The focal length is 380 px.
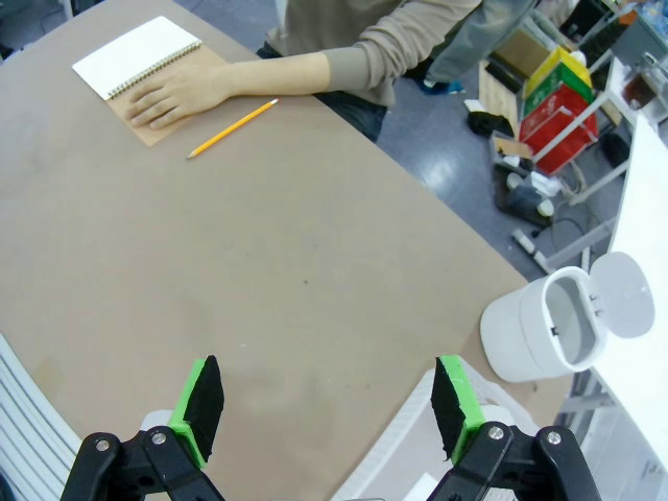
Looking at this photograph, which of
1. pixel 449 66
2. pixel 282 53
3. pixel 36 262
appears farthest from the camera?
pixel 449 66

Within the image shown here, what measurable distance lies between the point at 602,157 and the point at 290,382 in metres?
2.93

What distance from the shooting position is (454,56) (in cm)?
175.1

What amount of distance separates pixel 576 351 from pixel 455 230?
0.27m

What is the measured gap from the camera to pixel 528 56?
2195 mm

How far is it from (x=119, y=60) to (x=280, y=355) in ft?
1.89

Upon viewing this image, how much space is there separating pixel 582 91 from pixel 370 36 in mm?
2071

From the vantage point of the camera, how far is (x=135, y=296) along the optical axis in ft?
1.38

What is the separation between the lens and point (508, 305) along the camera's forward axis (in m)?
0.48

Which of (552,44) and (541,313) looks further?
(552,44)

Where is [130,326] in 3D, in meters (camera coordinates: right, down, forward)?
(-0.246, 0.081, 0.408)

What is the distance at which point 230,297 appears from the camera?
453 mm

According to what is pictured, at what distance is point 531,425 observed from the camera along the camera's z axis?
1.351 feet

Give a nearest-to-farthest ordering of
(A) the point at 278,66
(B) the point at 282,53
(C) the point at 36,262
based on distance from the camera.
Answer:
1. (C) the point at 36,262
2. (A) the point at 278,66
3. (B) the point at 282,53

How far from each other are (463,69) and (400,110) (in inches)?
17.81

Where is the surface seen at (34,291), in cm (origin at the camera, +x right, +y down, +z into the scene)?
(-39.0, 4.2, 38.3)

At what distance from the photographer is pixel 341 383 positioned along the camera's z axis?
45.0 cm

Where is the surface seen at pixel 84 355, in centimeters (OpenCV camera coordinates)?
(-30.3, 11.6, 37.8)

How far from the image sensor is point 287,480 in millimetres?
391

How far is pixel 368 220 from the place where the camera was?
21.26 inches

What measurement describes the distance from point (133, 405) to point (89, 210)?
265 mm

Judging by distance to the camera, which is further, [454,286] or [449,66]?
[449,66]

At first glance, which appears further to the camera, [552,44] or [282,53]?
[552,44]
